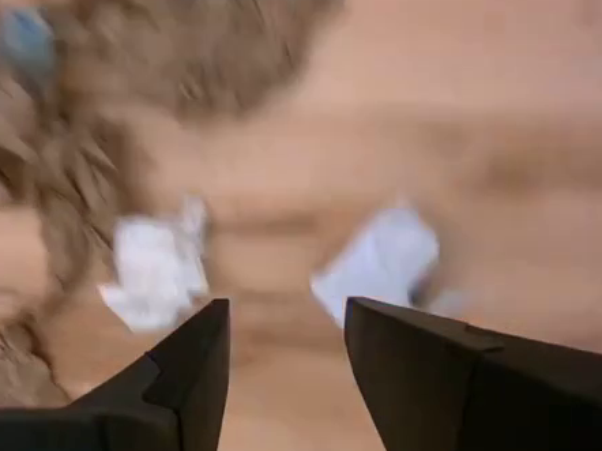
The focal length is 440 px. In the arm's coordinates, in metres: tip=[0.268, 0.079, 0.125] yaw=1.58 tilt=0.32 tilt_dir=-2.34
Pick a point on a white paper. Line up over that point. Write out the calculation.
White paper: pixel (154, 290)
Where the gripper would land: (323, 240)
Offset right in the picture ≈ -0.089 m
Offset up in the picture ≈ -0.029 m
Picture right, in the arm's axes = (cos(yaw), sin(yaw)) = (cos(1.58), sin(1.58)) = (-0.009, 1.000)
Picture up, in the arm's axes = (-sin(yaw), cos(yaw)) = (-1.000, -0.009)
Move = offset right · picture right + offset up · picture up = -0.089 · (-0.009, 1.000) + (-0.029) · (-1.000, -0.009) = (0.030, -0.089) m
Goal = tip + move = (0.268, 0.079) + (0.030, -0.089) = (0.298, -0.010) m
Length of the move = √(0.030² + (-0.089)²) = 0.094 m
Lined up before moving (within 0.02 m)? 0.094 ≥ 0.02, so no
